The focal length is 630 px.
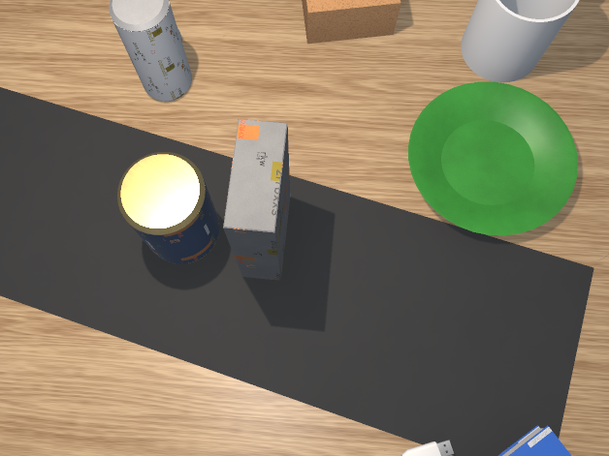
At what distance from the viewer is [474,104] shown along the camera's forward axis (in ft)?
2.138

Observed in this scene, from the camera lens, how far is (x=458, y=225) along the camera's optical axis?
606mm

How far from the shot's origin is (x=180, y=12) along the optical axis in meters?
0.696

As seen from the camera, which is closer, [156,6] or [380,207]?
[156,6]

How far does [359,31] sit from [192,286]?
0.321 metres

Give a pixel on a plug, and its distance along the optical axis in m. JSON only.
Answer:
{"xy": [428, 452], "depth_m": 0.554}

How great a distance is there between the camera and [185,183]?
1.702ft

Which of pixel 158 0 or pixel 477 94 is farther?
pixel 477 94

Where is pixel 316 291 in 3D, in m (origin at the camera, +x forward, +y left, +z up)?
(0.605, -0.011, -0.061)

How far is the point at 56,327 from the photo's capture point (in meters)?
0.593

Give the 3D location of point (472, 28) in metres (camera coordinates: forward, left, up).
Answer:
(0.640, -0.168, 0.200)

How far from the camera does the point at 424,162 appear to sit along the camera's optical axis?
631mm

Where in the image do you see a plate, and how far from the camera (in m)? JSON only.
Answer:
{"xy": [493, 158], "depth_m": 0.642}

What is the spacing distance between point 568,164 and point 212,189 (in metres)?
0.351

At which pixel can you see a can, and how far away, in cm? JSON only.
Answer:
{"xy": [152, 45], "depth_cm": 56.1}

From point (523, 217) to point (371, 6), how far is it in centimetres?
25.6

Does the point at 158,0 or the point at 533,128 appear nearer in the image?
the point at 158,0

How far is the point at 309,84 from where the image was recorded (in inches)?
26.39

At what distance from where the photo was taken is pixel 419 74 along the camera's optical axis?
67.5 cm

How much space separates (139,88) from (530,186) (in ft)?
1.366
